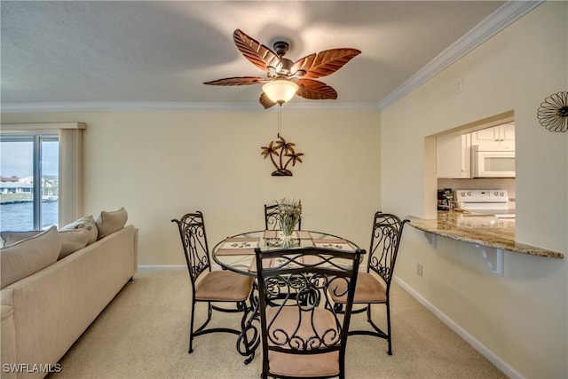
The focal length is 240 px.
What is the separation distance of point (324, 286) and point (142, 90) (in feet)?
10.4

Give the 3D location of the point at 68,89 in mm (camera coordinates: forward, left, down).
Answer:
(2986, 2691, -1254)

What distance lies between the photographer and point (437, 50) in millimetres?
2111

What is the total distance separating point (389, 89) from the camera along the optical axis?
300 centimetres

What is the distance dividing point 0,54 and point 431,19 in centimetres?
366

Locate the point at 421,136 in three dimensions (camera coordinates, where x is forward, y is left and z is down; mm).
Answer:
(2625, -1507, -585)

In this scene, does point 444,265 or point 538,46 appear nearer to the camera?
point 538,46

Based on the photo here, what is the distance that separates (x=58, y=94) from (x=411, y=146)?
4.55 m

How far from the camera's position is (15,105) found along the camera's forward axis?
3.44 meters

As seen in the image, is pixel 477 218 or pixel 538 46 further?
pixel 477 218

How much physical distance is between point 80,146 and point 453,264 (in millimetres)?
4877

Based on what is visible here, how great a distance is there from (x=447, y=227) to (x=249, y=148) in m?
2.62

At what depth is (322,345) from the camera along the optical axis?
1240 mm

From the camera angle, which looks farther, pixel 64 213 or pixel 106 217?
pixel 64 213

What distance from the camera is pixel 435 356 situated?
6.06 feet

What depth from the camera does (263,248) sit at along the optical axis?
2.06 meters

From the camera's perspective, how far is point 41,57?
2.24 m

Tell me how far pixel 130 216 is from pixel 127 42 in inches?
96.5

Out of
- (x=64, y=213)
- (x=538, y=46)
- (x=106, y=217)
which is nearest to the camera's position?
(x=538, y=46)

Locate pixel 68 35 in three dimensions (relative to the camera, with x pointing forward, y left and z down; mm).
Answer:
(1917, 1728, -1232)

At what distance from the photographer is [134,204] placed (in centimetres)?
355

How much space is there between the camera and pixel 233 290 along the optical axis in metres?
1.88

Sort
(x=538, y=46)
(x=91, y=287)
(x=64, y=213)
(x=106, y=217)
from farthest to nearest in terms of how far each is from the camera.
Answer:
(x=64, y=213), (x=106, y=217), (x=91, y=287), (x=538, y=46)
